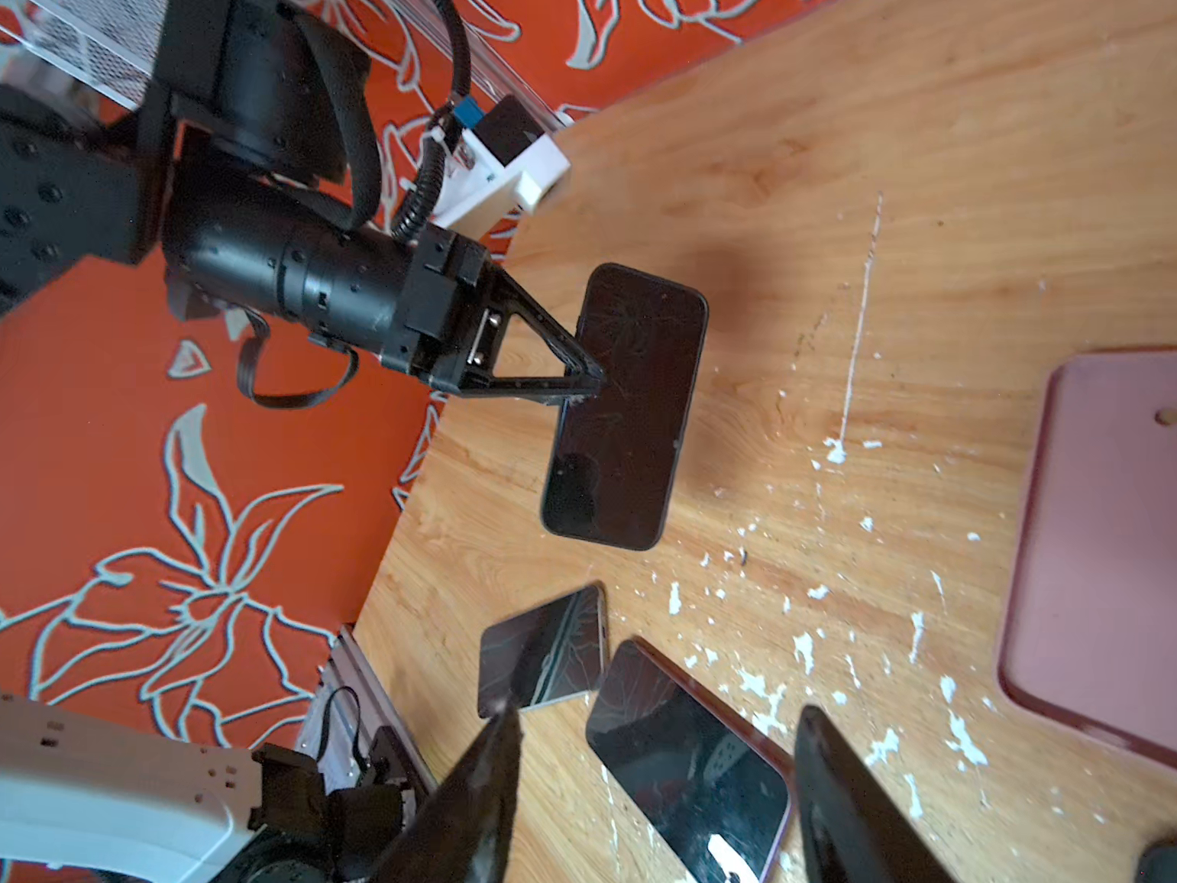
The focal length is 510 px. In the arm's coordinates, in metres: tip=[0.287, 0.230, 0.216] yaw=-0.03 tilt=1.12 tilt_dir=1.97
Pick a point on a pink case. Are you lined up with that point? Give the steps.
Pink case: pixel (1149, 526)
Spot straight below the gripper: (949, 731)
Offset right in the image ≈ 0.093 m
Offset up in the image ≈ 0.067 m
Image right, in the arm's axes = (cos(yaw), sin(yaw)) = (cos(-0.03), sin(-0.03)) = (1.000, -0.030)
Image up, in the arm's axes = (-sin(yaw), cos(yaw)) = (0.030, 1.000)
Move = offset right × image right + offset up × image up = 0.093 × (1.000, -0.030) + 0.067 × (0.030, 1.000) = (0.095, 0.064) m
New position = tip + move = (0.287, 0.230) + (0.095, 0.064) = (0.382, 0.294) m
Length of the move = √(0.095² + 0.064²) = 0.115 m
Lined up (within 0.02 m)? 0.115 ≥ 0.02, so no
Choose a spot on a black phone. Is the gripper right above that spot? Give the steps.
Black phone: pixel (544, 654)
Spot straight below the gripper: (949, 731)
Offset right in the image ≈ -0.278 m
Offset up in the image ≈ 0.054 m
Image right, in the arm's axes = (cos(yaw), sin(yaw)) = (cos(-0.03), sin(-0.03)) = (1.000, -0.030)
Image up, in the arm's axes = (-sin(yaw), cos(yaw)) = (0.030, 1.000)
Move = offset right × image right + offset up × image up = -0.278 × (1.000, -0.030) + 0.054 × (0.030, 1.000) = (-0.276, 0.062) m
New position = tip + move = (0.287, 0.230) + (-0.276, 0.062) = (0.011, 0.292) m
Length of the move = √((-0.276)² + 0.062²) = 0.283 m
Lined up (within 0.02 m)? 0.283 ≥ 0.02, so no
